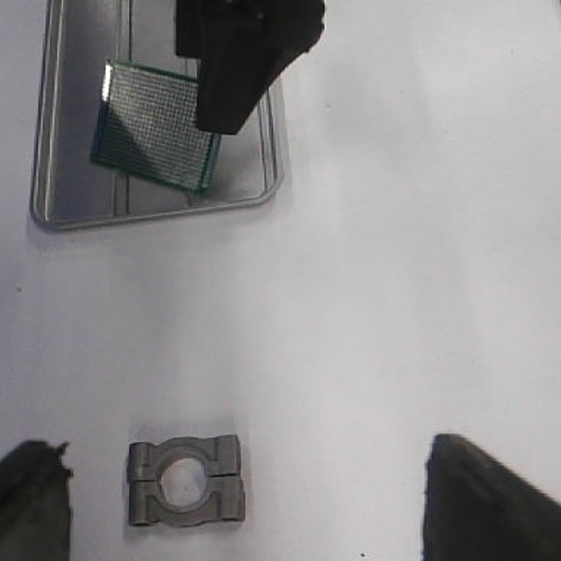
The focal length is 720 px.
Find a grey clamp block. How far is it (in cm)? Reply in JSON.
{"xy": [222, 502], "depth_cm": 32.3}
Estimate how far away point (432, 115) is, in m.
0.416
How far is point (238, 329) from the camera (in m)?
0.371
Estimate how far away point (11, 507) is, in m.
0.092
